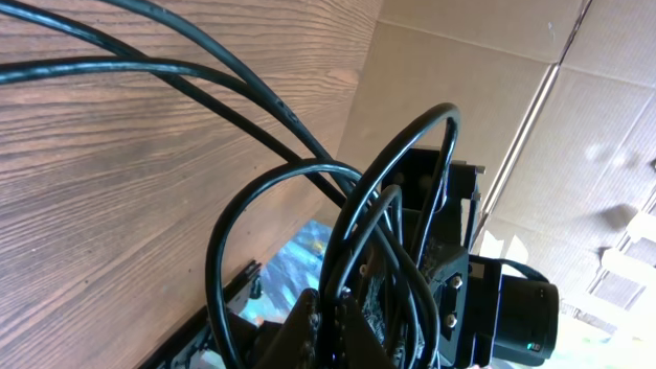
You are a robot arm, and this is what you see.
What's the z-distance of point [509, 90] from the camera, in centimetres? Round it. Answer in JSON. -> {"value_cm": 79}
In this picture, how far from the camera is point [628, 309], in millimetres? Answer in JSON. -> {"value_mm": 863}
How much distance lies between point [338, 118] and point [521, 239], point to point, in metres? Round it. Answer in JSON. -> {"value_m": 0.58}
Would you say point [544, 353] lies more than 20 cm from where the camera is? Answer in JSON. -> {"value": true}
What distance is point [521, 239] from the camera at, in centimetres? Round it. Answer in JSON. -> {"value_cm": 89}
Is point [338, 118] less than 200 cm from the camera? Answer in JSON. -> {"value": true}
